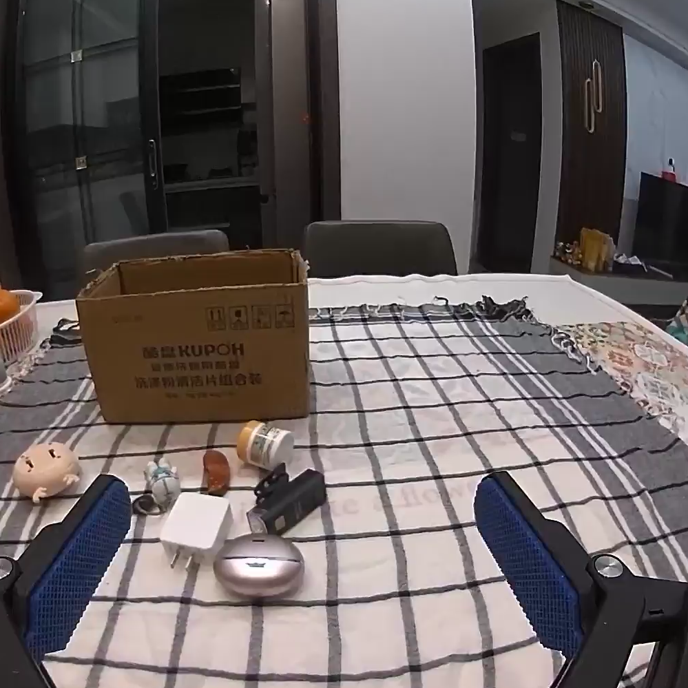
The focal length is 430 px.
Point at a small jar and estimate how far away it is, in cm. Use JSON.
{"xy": [264, 442], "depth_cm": 36.5}
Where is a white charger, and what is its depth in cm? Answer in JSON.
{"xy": [195, 531], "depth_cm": 29.2}
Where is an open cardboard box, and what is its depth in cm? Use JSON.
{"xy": [198, 341], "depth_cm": 39.8}
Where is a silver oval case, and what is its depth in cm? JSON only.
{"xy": [258, 568], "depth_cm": 25.6}
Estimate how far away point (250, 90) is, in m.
3.125
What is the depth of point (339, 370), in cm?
54.8
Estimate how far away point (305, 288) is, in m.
0.384
